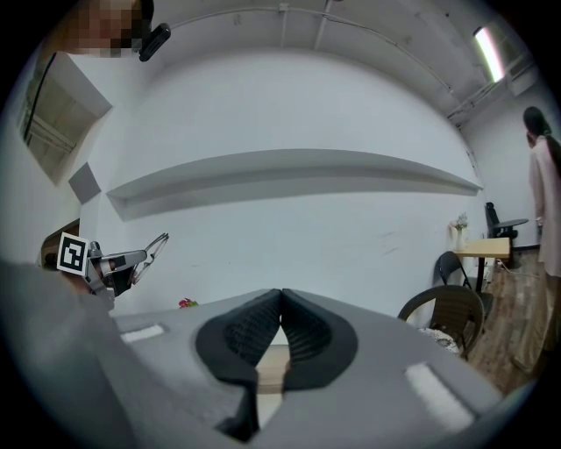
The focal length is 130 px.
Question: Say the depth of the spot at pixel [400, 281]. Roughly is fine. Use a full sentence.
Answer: The z-distance from the camera to the spot at pixel [400, 281] is 648 millimeters.

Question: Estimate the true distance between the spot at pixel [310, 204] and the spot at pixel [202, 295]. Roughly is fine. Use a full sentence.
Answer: The direct distance between the spot at pixel [310, 204] and the spot at pixel [202, 295] works out to 712 millimeters.

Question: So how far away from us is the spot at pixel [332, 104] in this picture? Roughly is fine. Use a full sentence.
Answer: The depth of the spot at pixel [332, 104] is 589 millimeters.

